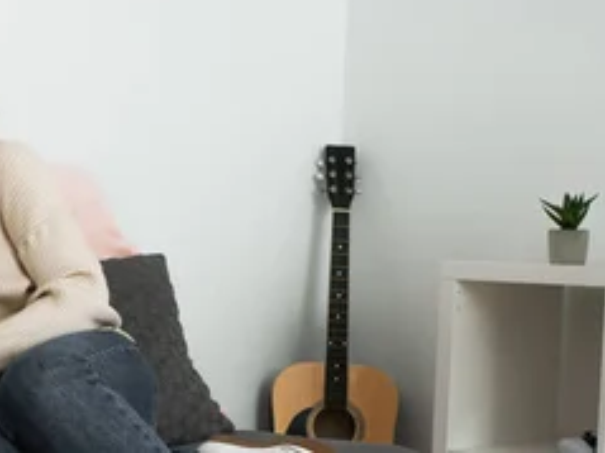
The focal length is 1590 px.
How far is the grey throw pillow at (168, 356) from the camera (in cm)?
214.5
